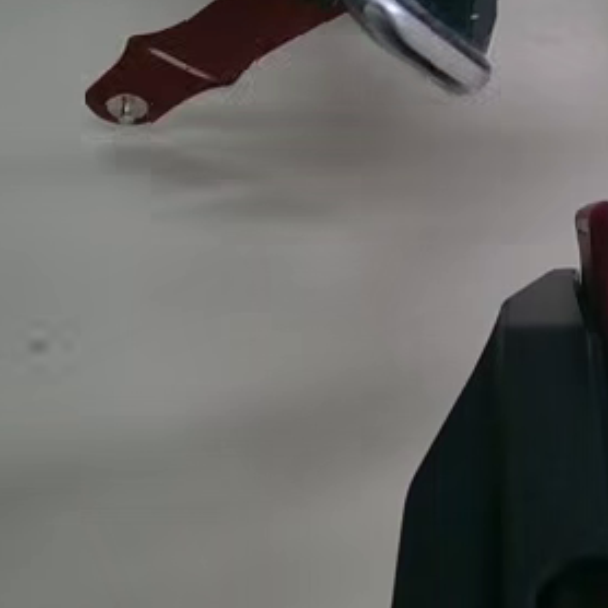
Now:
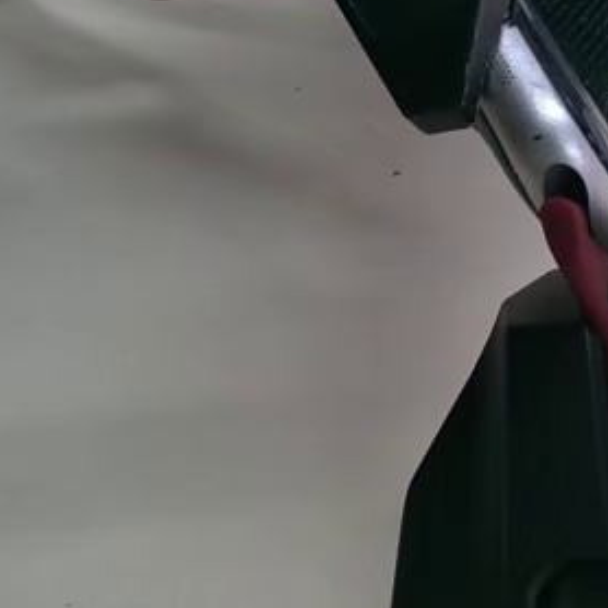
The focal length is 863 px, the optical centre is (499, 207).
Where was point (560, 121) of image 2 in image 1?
moved
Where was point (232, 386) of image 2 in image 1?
[341, 496]
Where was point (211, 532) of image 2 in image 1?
[345, 598]
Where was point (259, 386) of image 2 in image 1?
[359, 493]
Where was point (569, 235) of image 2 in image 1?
moved
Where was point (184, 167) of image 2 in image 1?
[282, 357]
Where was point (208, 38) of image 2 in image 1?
[282, 270]
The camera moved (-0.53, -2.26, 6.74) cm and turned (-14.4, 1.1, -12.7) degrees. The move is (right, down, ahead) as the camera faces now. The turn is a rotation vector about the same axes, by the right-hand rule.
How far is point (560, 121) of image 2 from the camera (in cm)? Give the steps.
Same point in image 1: it moved, so can't triangulate
Depth by eye ≈ 8.4 cm
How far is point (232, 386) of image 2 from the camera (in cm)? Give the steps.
Same point in image 1: (341, 496)
Lens distortion: small
With the camera's turn undone = (341, 496) rotated by (14.4, -1.1, 12.7) degrees = (297, 230)
Shift in y = 230 − 386 = -156 px
Pixels from centre = 230 − 207 = 23 px
Depth = (focal length × move down − pixels from centre × move ahead) ÷ shift = (863 × (-2.26) − 23 × 6.74) ÷ (-156) = (-1950.38 − 155.02) ÷ (-156) = -2105.4 ÷ (-156) = 13.5 cm
